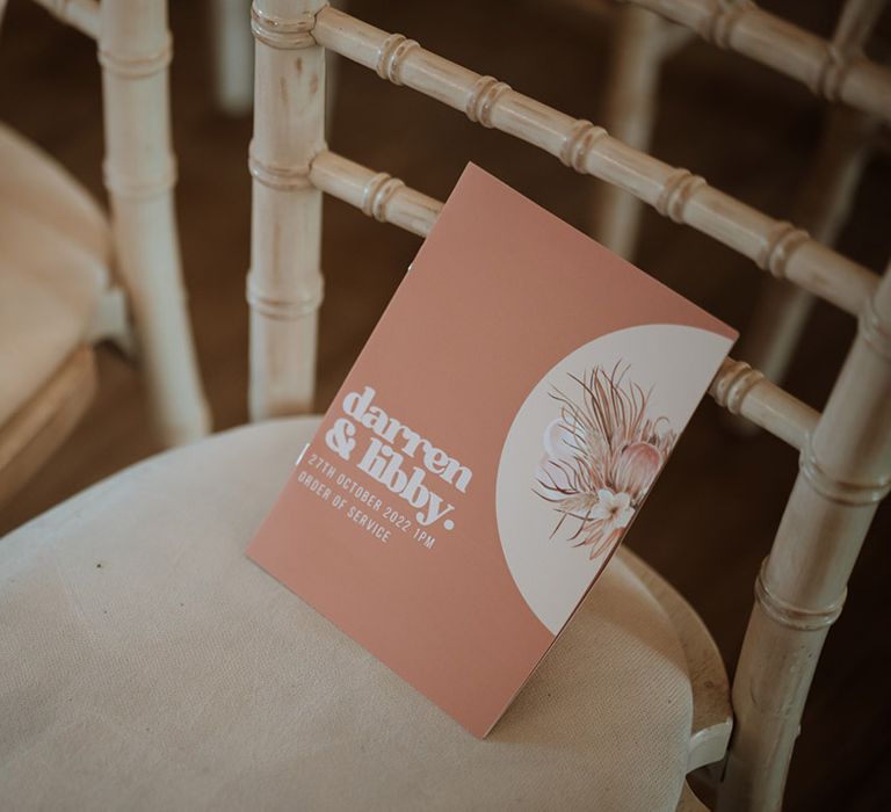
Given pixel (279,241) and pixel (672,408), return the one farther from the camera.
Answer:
Pixel (279,241)
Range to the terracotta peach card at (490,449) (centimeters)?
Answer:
76.7 cm
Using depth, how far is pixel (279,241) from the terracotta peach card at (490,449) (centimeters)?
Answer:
15.7 cm
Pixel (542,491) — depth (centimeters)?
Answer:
75.8 cm
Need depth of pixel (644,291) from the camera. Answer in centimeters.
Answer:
72.6 cm
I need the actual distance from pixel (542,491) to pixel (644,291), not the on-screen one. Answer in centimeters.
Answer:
9.8 cm
